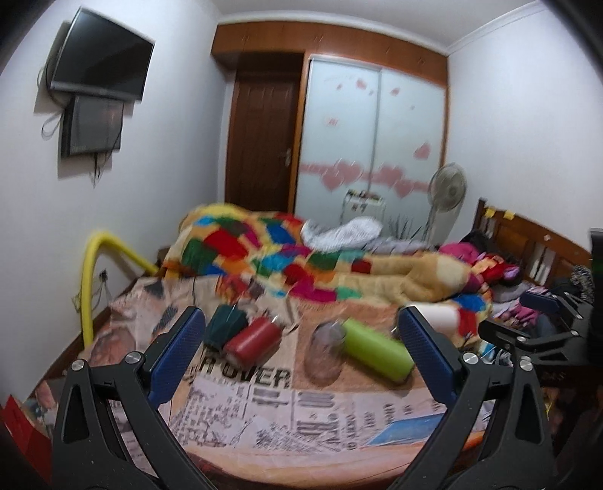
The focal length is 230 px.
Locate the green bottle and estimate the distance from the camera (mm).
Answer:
(375, 349), 364 mm

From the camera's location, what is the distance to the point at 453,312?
413mm

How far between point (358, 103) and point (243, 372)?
2.318m

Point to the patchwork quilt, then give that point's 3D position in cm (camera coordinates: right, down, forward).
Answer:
(286, 256), at (-6.1, 5.6, 96.0)

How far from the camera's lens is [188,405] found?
27.0 centimetres

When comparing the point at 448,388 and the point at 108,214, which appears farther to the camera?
the point at 108,214

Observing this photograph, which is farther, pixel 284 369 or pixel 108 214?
pixel 108 214

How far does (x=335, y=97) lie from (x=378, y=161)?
0.770 metres

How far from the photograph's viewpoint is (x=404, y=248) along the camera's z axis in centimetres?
92.5

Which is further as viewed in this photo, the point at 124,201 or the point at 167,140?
the point at 167,140

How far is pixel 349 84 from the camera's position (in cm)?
184.9

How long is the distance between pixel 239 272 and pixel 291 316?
0.231 m

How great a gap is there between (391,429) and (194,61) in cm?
257.3

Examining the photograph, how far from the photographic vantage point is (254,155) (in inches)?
106.61

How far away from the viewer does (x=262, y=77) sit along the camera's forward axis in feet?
7.696

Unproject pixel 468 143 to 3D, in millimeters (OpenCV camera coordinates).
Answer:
(1523, -914, 1565)

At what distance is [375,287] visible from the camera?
2.571 feet

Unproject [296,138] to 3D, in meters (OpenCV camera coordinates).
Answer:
(-0.051, -0.984, 2.038)

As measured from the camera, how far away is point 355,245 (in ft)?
3.320

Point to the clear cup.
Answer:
(325,356)
